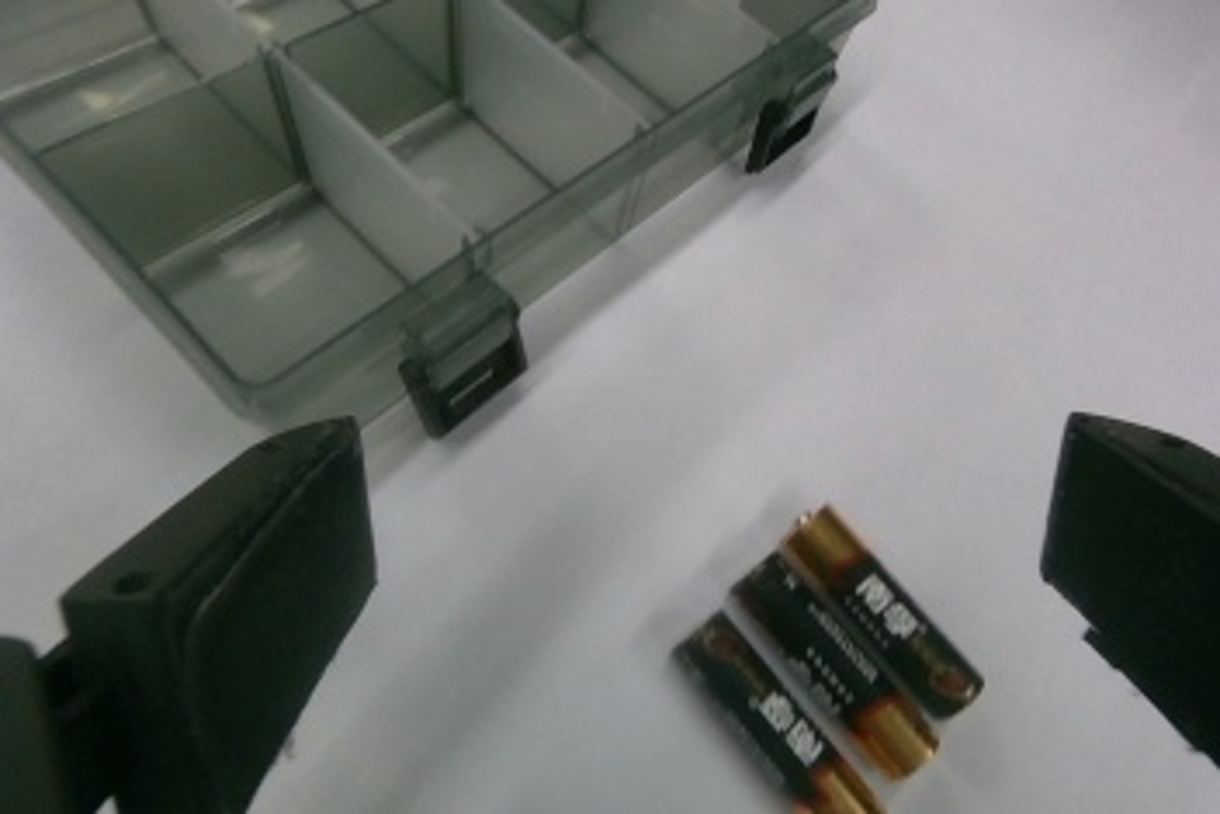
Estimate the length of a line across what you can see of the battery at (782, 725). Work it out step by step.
Real span ≈ 1.4 cm
Endpoints: (748, 754), (802, 710)
Span in pixels = sqrt((802 - 748)^2 + (754 - 710)^2) = 70 px
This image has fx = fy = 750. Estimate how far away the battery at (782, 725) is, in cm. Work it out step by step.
Distance = focal length * real span / span in pixels = 750 * 1.4 / 70 = 15.0 cm
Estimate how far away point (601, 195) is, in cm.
16.6
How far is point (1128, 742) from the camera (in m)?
0.172
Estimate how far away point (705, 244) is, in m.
0.207
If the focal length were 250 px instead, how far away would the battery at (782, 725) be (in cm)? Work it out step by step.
Distance = focal length * real span / span in pixels = 250 * 1.4 / 70 = 5.0 cm
